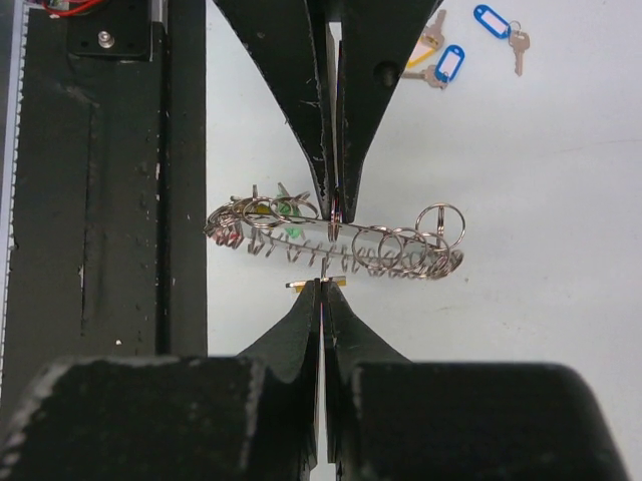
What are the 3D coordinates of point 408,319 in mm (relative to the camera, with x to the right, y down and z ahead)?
(78, 71, 369)

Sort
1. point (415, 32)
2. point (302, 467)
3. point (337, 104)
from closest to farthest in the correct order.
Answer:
point (302, 467), point (415, 32), point (337, 104)

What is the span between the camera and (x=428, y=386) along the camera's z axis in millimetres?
33

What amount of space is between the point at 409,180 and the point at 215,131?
0.648 ft

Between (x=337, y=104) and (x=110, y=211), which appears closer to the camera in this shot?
(x=337, y=104)

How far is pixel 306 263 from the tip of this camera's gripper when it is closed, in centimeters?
21.8

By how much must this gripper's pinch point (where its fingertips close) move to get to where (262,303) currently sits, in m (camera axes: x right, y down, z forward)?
(-0.056, 0.038, 0.208)

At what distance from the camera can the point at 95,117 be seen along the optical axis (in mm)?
357

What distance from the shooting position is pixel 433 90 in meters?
0.413

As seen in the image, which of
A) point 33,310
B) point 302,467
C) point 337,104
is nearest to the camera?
point 302,467

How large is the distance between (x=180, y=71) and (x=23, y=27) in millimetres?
142

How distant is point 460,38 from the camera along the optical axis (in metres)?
0.427

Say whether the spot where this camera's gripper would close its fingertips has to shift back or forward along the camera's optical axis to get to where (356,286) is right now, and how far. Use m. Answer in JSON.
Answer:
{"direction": "forward", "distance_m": 0.218}

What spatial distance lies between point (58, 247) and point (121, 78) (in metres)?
0.166

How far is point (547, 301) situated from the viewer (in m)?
0.391

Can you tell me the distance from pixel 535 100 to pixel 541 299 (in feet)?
0.712

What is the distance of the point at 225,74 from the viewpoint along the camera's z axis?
0.390m

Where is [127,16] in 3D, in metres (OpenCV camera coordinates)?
(-0.189, -0.217, 0.371)

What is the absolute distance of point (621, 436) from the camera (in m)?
0.376

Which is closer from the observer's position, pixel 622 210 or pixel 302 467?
pixel 302 467

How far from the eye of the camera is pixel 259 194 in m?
0.374

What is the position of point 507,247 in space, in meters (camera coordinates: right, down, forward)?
(0.184, 0.004, 0.396)

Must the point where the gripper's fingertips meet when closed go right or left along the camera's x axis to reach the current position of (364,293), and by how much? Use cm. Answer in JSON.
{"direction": "right", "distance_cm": 3.8}

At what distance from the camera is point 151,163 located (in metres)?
0.361

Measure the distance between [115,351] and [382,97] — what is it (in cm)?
31.9

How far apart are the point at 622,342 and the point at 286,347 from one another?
444 millimetres

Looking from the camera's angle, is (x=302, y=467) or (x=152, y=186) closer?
(x=302, y=467)
